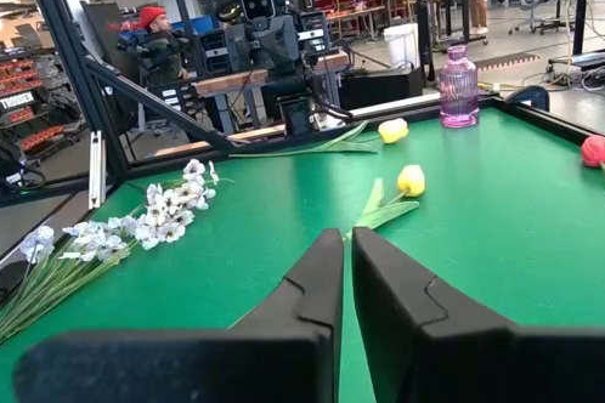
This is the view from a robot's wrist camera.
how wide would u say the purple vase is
about 2.3in
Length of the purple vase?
about 5.1in
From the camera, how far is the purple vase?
about 24.7in
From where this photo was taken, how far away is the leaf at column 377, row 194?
about 19.4in
